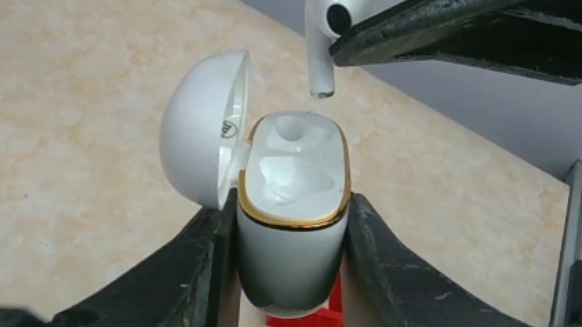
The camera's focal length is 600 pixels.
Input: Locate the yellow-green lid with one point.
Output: This photo doesn't show any yellow-green lid.
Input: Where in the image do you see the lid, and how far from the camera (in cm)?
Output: (202,130), 12 cm
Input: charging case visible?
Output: yes
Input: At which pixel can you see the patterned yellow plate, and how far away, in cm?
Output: I'd need a view that shows the patterned yellow plate, and this one doesn't.
